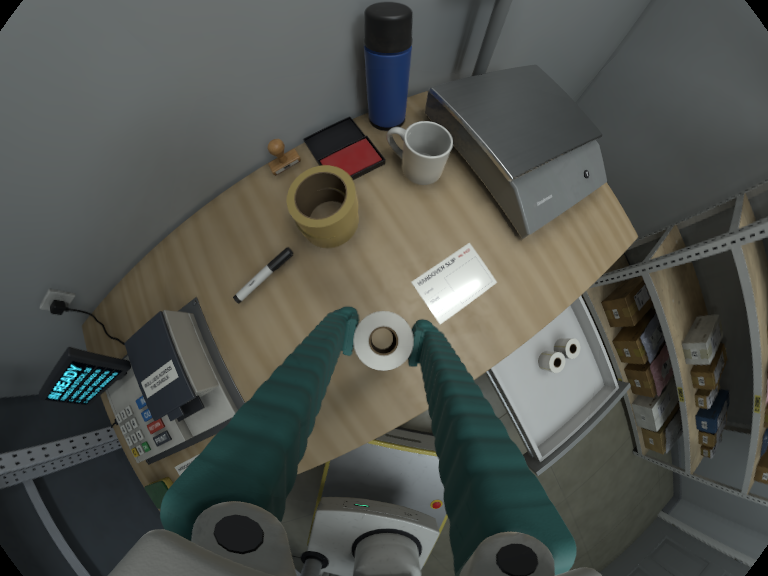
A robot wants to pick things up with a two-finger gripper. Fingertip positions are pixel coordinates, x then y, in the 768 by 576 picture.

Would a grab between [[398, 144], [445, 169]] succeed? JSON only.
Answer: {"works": true}

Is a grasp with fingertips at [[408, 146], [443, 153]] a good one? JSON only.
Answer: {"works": false, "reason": "too_narrow"}

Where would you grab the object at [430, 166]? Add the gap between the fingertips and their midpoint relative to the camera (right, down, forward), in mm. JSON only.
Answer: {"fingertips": [[400, 144], [451, 156]], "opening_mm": 90, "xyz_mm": [71, -234, 427]}

